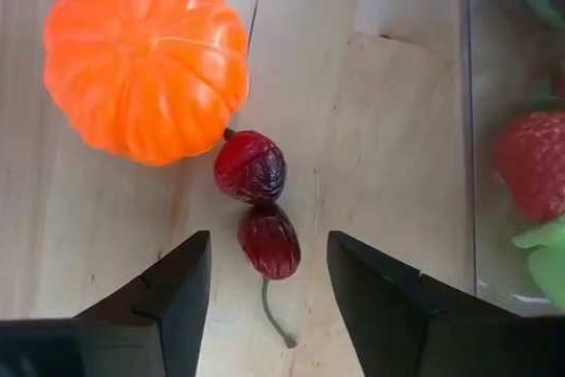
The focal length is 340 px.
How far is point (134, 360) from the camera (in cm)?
4.7
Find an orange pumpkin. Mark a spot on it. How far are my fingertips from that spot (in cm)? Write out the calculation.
Where the fingertips would meet: at (278, 246), depth: about 10.9 cm
Orange pumpkin: at (149, 72), depth: about 7.5 cm
Ahead = object depth - fingertip depth = 7.5 - 10.9 = -3.4 cm
Right of the fingertips: about -3.2 cm
Down from the fingertips: about -4.4 cm
Total distance = sqrt(ahead^2 + right^2 + down^2) = sqrt((-3.4)^2 + (-3.2)^2 + (-4.4)^2) = 6.4 cm
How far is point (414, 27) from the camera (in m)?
0.12
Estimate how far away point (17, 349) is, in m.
0.04
